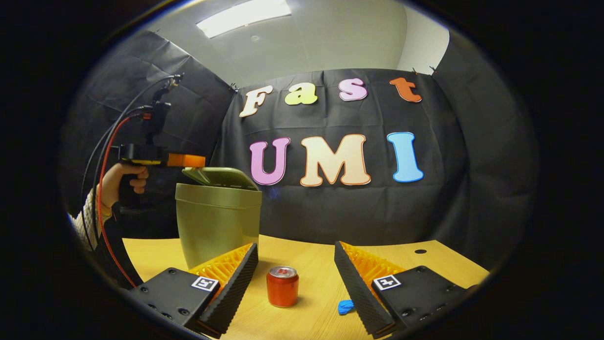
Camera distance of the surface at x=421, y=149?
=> Estimated at 673 mm.
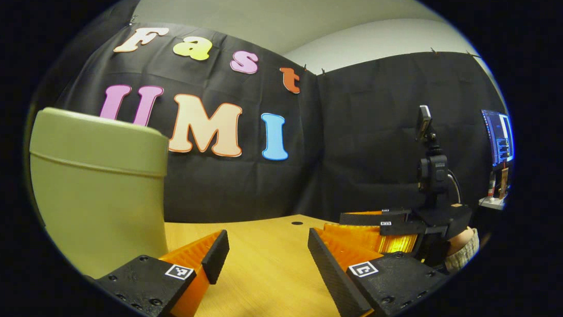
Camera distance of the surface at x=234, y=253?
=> Estimated at 361 mm.
